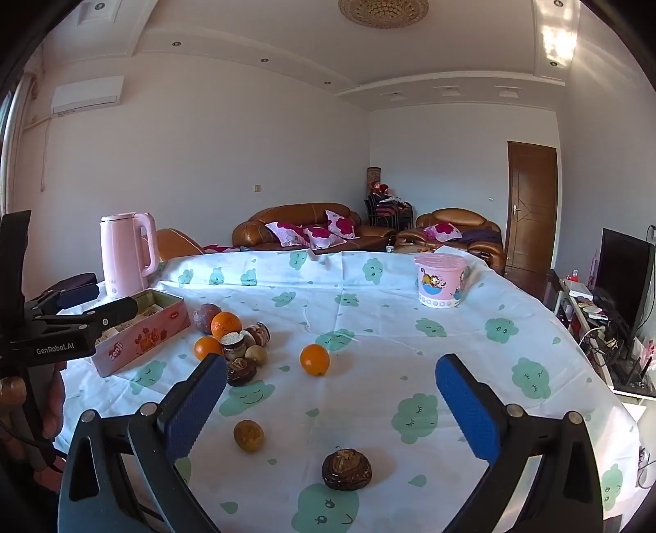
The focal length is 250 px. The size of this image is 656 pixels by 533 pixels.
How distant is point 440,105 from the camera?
331.9 cm

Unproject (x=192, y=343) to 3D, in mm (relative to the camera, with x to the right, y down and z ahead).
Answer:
(-210, 92, 332)

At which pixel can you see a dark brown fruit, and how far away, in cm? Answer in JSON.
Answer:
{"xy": [347, 468], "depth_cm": 14.6}

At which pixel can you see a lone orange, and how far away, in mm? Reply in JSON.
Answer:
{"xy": [314, 360], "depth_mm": 275}

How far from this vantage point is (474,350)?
0.302 metres

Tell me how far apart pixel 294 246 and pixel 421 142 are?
3.217 m

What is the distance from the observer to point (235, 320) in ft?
1.132

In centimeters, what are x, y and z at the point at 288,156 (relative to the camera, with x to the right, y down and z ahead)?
(-57.5, -172.0, 308.7)

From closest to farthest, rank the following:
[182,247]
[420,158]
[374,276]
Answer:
1. [374,276]
2. [182,247]
3. [420,158]

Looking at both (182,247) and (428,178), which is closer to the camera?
(182,247)

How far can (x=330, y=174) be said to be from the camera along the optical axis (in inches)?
147.46

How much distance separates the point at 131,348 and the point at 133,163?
243.2cm

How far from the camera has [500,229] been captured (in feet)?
10.236

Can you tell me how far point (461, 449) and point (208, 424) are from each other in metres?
0.239

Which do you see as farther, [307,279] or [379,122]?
[379,122]

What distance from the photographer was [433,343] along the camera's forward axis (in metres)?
0.332

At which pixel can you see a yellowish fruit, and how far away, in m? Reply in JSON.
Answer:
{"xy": [249, 436], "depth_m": 0.173}

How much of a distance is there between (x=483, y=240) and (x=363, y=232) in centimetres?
172.7

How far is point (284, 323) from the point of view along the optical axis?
40.3 cm

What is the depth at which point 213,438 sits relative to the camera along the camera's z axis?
0.182m
